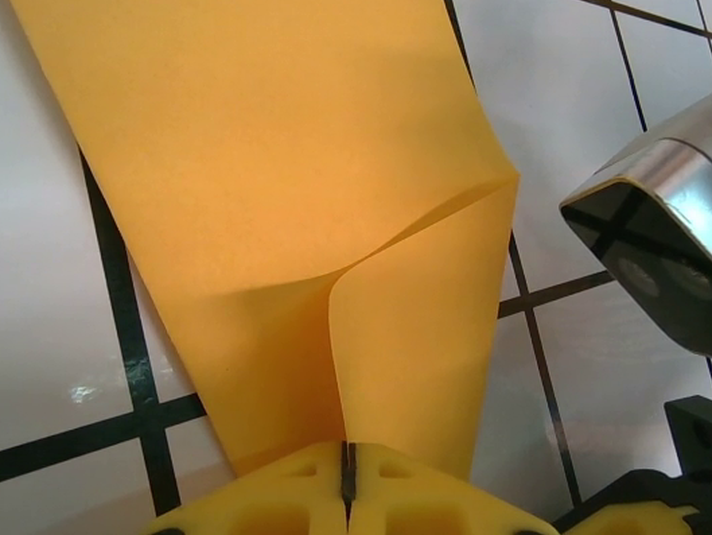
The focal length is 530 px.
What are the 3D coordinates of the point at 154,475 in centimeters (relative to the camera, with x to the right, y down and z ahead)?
(-3.1, 3.2, 8.0)

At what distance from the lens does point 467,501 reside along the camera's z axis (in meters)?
0.070

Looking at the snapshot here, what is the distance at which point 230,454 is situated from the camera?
87 mm

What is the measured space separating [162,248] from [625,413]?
0.469 feet

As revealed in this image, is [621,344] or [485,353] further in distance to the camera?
[621,344]

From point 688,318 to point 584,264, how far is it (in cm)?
6.2

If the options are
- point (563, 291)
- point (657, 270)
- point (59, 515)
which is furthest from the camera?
point (563, 291)

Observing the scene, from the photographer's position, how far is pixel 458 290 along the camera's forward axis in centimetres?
12.2

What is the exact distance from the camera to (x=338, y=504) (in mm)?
69

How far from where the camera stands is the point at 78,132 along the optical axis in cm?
8.2

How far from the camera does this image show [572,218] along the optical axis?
112 mm

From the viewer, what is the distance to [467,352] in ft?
0.396

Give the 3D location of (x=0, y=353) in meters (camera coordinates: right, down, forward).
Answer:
(-0.049, 0.012, 0.071)

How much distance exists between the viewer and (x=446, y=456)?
112mm

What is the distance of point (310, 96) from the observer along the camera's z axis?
0.365 feet

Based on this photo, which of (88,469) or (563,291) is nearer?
(88,469)

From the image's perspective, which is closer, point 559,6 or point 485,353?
point 485,353

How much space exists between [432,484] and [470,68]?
0.376 feet

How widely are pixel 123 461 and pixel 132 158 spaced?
48 mm

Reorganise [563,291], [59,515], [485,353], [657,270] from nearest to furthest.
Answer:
1. [59,515]
2. [657,270]
3. [485,353]
4. [563,291]

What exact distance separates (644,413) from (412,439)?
9.9cm

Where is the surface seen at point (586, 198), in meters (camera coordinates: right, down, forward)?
(0.043, -0.013, 0.101)

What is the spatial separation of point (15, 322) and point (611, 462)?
152mm
